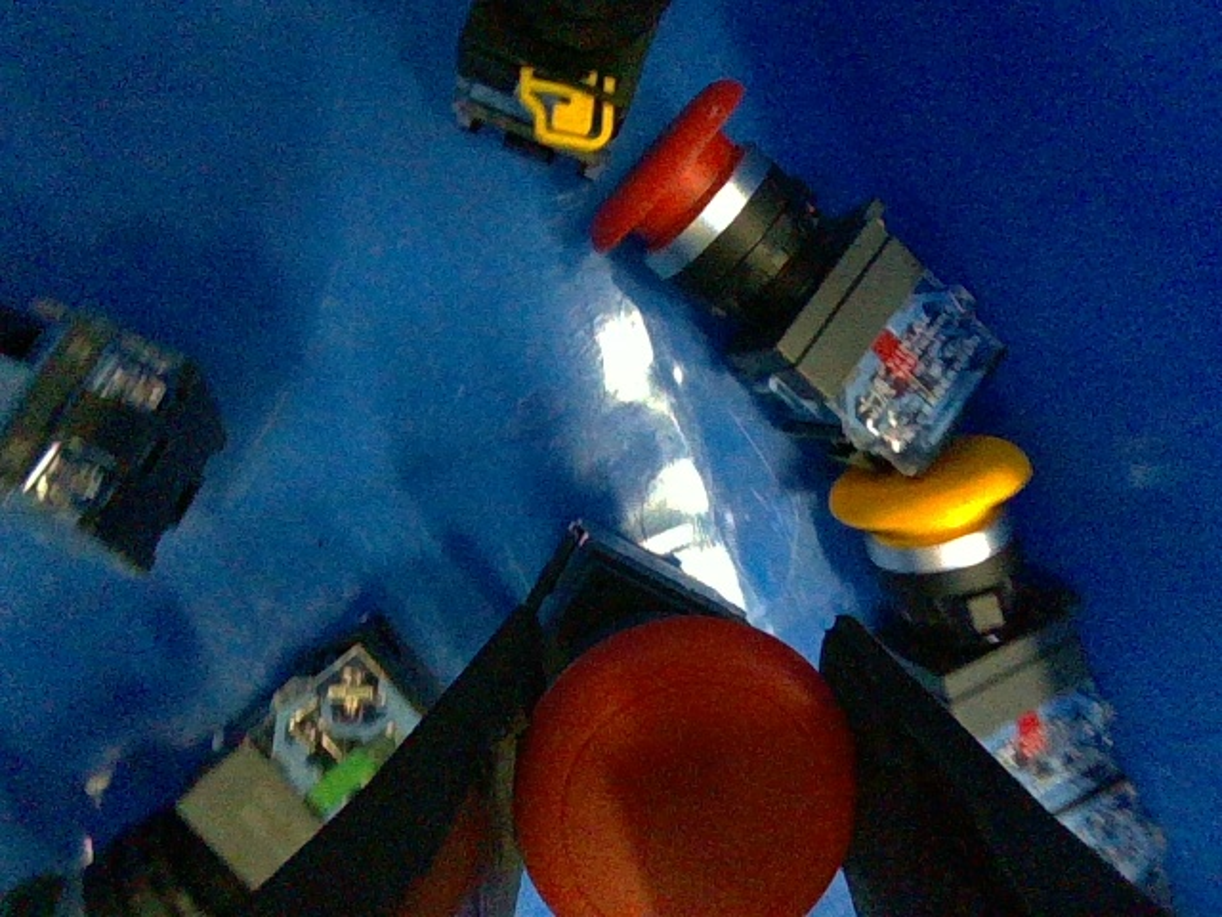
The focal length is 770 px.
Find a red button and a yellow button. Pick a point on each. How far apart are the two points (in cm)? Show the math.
Red button: at (682, 770), depth ≈ 7.5 cm
Yellow button: at (930, 484), depth ≈ 14.0 cm
Difference across the image ≈ 5.9 cm
Depth difference = 14.0 - 7.5 = 6.5 cm
Straight-line distance = √(difference across the image² + depth difference²) = √(5.9² + 6.5²) = 8.8 cm
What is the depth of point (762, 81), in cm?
15.5
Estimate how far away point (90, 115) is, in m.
0.136
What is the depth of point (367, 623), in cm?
14.1
